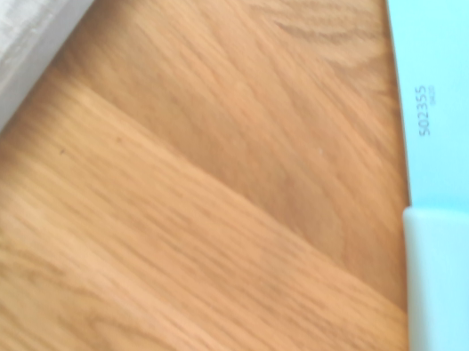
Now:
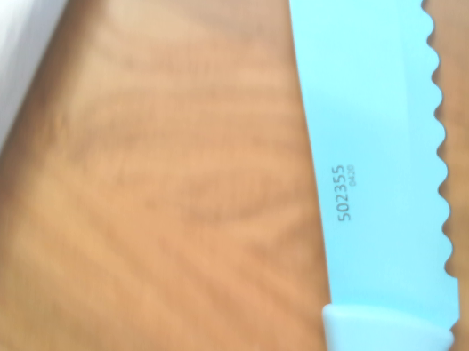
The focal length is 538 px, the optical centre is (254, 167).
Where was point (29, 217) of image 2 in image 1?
[151, 0]
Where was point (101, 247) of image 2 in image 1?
[207, 40]
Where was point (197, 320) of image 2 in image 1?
[274, 119]
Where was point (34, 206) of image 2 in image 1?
out of view
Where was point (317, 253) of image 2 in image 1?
[388, 85]
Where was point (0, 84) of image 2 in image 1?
out of view
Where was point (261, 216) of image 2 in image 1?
[348, 43]
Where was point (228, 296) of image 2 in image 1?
[305, 105]
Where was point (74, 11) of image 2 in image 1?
out of view
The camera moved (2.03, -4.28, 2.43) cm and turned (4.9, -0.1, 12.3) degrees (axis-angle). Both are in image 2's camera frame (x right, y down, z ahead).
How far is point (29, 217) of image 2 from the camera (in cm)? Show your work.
Same point in image 1: (151, 0)
Lens distortion: small
Corrected for the turn = (151, 0) rotated by (-4.9, 0.1, -12.3) degrees = (126, 74)
Parallax in y = 74 - 217 = -143 px
Pixels from centre = 74 - 167 = -93 px
Depth = (focal length * move down - pixels from centre * move ahead) / parallax = (538 * (-4.28) - (-93) * 2.43) / (-143) = (-2302.64 - (-225.99)) / (-143) = -2076.65 / (-143) = 14.5 cm
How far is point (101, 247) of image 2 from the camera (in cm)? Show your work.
Same point in image 1: (207, 40)
Lens distortion: small
Corrected for the turn = (207, 40) rotated by (-4.9, 0.1, -12.3) degrees = (188, 100)
Parallax in y = 100 - 247 = -147 px
Pixels from centre = 100 - 167 = -67 px
Depth = (focal length * move down - pixels from centre * move ahead) / parallax = (538 * (-4.28) - (-67) * 2.43) / (-147) = (-2302.64 - (-162.81)) / (-147) = -2139.83 / (-147) = 14.6 cm
